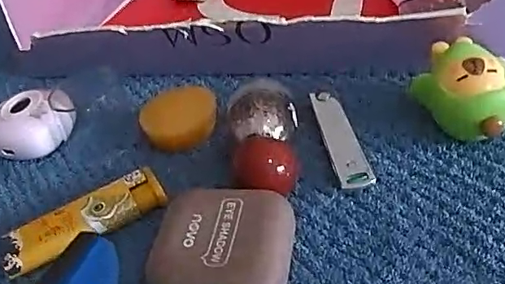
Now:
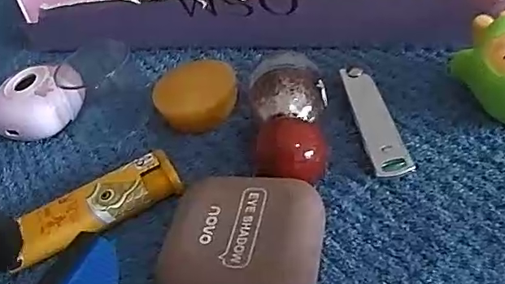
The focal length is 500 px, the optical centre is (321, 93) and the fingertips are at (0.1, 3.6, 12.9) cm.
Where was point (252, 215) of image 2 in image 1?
[230, 222]
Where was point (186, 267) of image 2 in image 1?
[172, 268]
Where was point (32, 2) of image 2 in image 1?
[24, 31]
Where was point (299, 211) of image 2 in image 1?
[272, 218]
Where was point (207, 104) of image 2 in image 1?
[189, 126]
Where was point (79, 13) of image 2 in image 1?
[69, 42]
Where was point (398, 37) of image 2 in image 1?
[363, 63]
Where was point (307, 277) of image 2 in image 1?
[279, 277]
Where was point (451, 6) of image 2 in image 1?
[413, 34]
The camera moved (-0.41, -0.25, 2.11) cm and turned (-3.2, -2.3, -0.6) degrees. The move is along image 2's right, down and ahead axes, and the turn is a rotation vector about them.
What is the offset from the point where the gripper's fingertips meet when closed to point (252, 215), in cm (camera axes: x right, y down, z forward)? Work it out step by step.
Match in image 1: (230, 222)
Lens distortion: small
With the camera's turn undone = (230, 222) rotated by (3.2, 2.3, 0.6) degrees = (250, 191)
Parallax in y = 191 − 215 = -24 px
Pixels from centre = 191 − 93 = 98 px
Depth = (focal length × move down − pixels from centre × move ahead) / parallax = (500 × (-0.25) − 98 × 2.11) / (-24) = (-125 − 206.78) / (-24) = -331.78 / (-24) = 13.8 cm
Right of the camera = (x − centre x) × depth / focal length = (252 − 321) × 13.8 / 500 = -1.9 cm
Down from the camera = (y − centre y) × depth / focal length = (215 − 93) × 13.8 / 500 = 3.4 cm
Offset = (right, down, depth) − fingertips = (-1.9, 3.4, 13.8) − (0.1, 3.6, 12.9) = (-2.0, -0.2, 0.9) cm
Between the fingers? maybe
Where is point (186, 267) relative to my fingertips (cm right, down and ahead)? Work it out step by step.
Match in image 1: (172, 268)
Lens distortion: too large to triangulate
Depth ≈ 13.5 cm
Right of the camera ≈ -3.9 cm
Down from the camera ≈ 5.0 cm
Offset = (right, down, depth) − fingertips = (-3.9, 5.0, 13.5) − (0.1, 3.6, 12.9) = (-4.0, 1.4, 0.6) cm
Between the fingers? maybe
